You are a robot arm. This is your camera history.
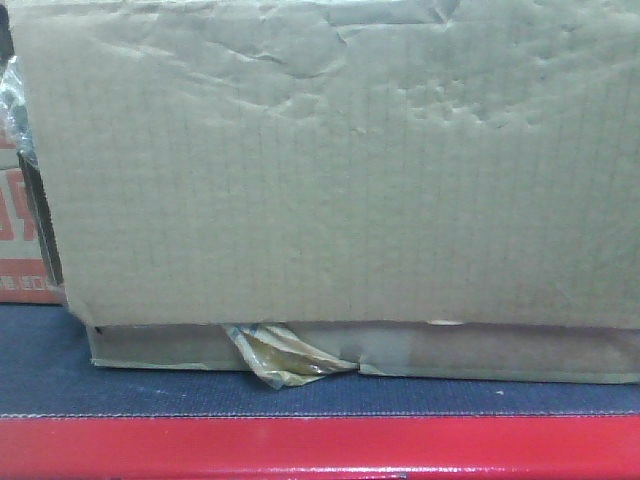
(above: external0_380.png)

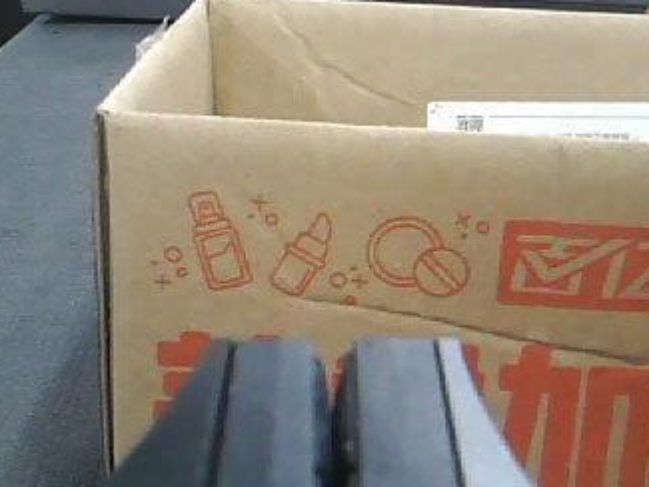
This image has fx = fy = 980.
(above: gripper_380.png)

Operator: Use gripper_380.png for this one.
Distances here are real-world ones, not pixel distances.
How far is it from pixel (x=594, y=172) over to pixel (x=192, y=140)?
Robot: 3.8 in.
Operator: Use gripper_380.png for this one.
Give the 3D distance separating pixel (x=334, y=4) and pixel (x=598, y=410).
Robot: 8.1 in.
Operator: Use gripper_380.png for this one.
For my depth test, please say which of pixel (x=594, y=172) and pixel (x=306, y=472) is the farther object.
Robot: Pixel (x=594, y=172).
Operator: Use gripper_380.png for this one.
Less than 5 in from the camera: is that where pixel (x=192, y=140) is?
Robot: No.
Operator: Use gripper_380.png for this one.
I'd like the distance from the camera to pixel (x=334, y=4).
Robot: 15.5 in.
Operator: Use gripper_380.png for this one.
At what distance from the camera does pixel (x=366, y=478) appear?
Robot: 3.2 in.
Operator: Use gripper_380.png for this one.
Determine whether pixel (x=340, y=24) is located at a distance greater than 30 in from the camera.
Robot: No.
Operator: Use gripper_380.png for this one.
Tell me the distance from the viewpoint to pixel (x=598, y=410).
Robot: 10.2 in.
